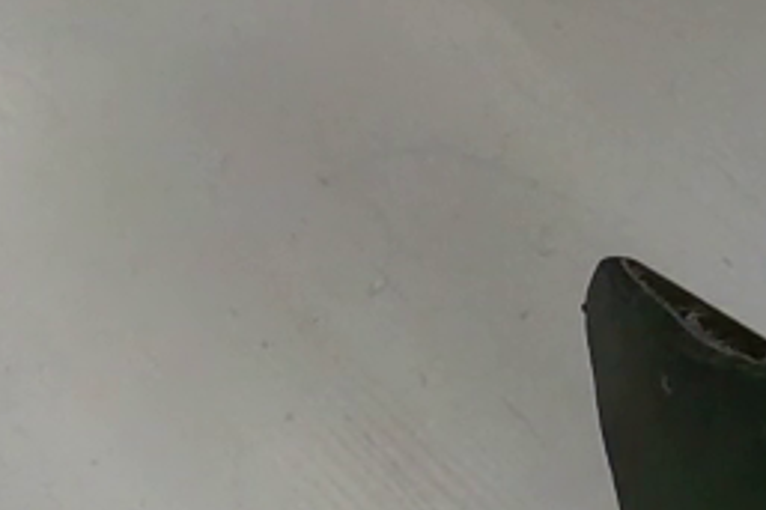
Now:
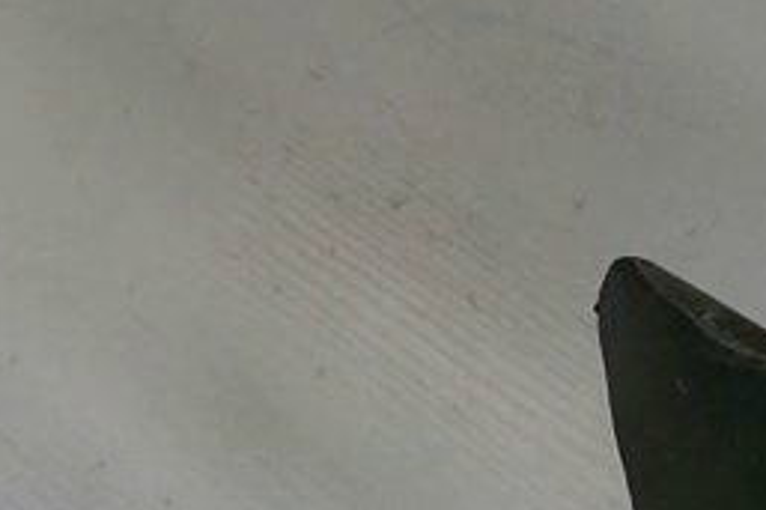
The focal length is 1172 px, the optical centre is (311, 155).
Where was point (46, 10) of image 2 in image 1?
[121, 102]
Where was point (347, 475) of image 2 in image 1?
[295, 506]
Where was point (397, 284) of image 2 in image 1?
[363, 356]
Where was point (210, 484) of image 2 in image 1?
[180, 494]
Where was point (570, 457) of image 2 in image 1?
out of view
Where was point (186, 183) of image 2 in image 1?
[205, 249]
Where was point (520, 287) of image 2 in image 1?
[465, 374]
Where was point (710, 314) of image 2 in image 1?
on the gripper
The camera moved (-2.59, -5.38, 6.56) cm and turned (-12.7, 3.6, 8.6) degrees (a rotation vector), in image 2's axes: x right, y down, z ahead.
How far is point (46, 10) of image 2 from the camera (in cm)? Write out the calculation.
Match in image 1: (121, 102)
Lens distortion: small
Without the rotation = (121, 102) rotated by (12.7, -3.6, -8.6) degrees = (11, -130)
Parallax in y = -130 - 10 = -140 px
Pixels from centre = -130 - 155 = -285 px
Depth = (focal length · move down - pixels from centre · move ahead) / parallax = (1172 · (-5.38) - (-285) · 6.56) / (-140) = (-6305.36 - (-1869.6)) / (-140) = -4435.76 / (-140) = 31.7 cm
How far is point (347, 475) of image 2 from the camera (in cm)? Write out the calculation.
Match in image 1: (295, 506)
Lens distortion: small
Without the rotation = (295, 506) rotated by (12.7, -3.6, -8.6) degrees = (255, 241)
Parallax in y = 241 - 475 = -234 px
Pixels from centre = 241 - 155 = 86 px
Depth = (focal length · move down - pixels from centre · move ahead) / parallax = (1172 · (-5.38) - 86 · 6.56) / (-234) = (-6305.36 - 564.16) / (-234) = -6869.52 / (-234) = 29.4 cm
